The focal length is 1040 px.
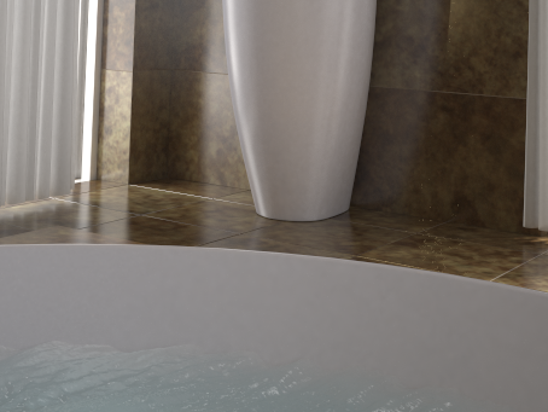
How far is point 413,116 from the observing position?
3095 millimetres

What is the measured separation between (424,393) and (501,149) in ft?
5.08

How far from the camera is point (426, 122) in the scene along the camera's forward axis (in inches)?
121

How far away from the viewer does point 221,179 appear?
11.5 ft

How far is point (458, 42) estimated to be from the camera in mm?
2983

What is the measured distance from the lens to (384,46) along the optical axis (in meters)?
3.11

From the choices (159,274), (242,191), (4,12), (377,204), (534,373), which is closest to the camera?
(534,373)

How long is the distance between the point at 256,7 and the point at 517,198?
867 millimetres

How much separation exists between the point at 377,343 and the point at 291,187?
1363 mm

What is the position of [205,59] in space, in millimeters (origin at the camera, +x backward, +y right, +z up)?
(-3472, -223, 465)

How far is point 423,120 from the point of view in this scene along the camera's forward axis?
121 inches

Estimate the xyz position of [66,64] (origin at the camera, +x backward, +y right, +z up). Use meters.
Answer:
(-3.04, -0.60, 0.39)

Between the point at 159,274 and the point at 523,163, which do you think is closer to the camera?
the point at 159,274

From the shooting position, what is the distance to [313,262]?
5.55ft

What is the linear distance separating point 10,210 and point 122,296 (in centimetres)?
140

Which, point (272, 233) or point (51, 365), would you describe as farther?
point (272, 233)

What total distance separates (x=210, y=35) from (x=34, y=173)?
0.77 m

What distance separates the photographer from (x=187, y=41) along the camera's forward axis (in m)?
3.50

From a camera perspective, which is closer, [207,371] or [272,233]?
[207,371]

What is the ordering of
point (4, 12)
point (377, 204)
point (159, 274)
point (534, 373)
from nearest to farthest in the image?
point (534, 373)
point (159, 274)
point (4, 12)
point (377, 204)

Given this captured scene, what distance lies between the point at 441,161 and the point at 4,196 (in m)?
1.22

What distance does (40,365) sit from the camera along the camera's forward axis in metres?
1.56

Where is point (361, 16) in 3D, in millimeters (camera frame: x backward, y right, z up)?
(-2870, 244, 504)
